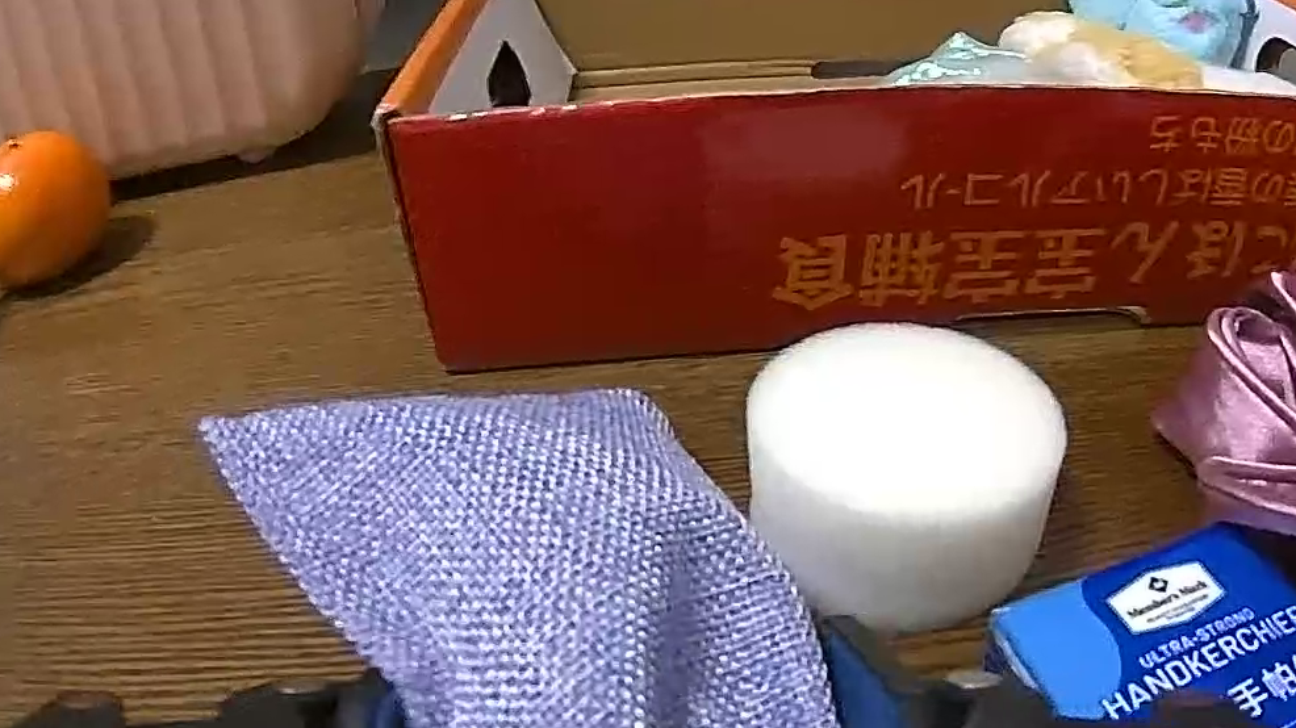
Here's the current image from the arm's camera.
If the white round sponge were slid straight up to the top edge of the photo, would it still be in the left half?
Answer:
No.
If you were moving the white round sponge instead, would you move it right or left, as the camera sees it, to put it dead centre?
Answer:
Left.
